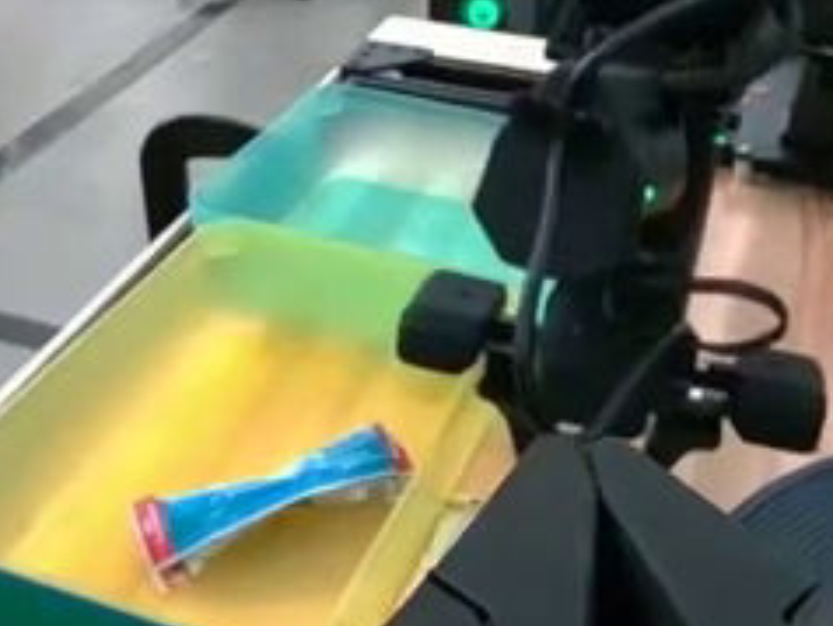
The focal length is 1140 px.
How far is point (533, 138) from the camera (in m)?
0.40
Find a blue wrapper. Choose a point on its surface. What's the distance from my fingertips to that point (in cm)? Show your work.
Where the fingertips would meet: at (602, 500), depth ≈ 11.0 cm
Blue wrapper: at (344, 473), depth ≈ 53.4 cm
Forward = object depth − fingertip depth = 53.4 − 11.0 = 42.4 cm
Right of the fingertips ≈ -8.2 cm
Down from the fingertips ≈ 6.2 cm
Straight-line distance = √(forward² + right² + down²) = √(42.4² + (-8.2)² + 6.2²) = 43.6 cm
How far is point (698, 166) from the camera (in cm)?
44.6
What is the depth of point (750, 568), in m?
0.08
